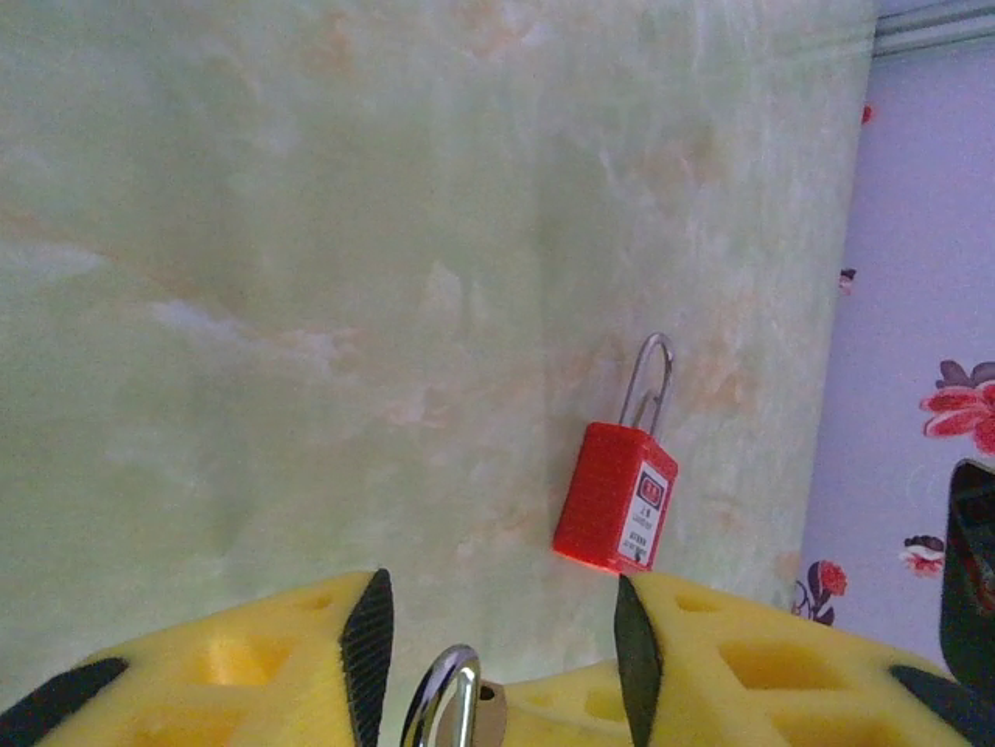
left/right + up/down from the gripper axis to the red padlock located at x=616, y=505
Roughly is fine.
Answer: It's 3 cm right and 6 cm down in the gripper's frame.
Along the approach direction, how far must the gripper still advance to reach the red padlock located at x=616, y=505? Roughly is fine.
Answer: Still 8 cm.
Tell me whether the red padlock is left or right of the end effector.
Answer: The red padlock? right.
